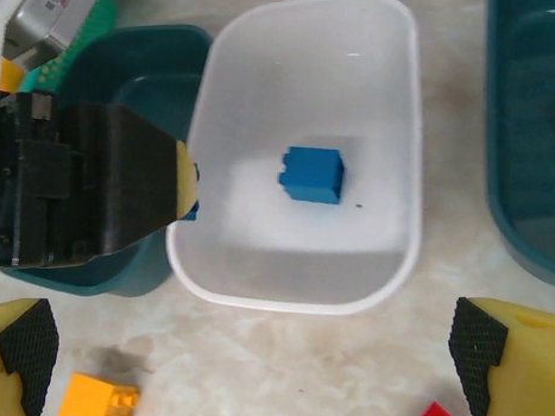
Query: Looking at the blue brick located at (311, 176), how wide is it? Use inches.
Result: I'd estimate 1.7 in.
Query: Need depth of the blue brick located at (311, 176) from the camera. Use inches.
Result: 13.4 in from the camera.
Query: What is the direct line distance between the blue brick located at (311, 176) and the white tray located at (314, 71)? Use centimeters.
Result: 12.0 cm
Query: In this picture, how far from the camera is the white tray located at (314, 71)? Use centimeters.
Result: The depth is 42.0 cm.
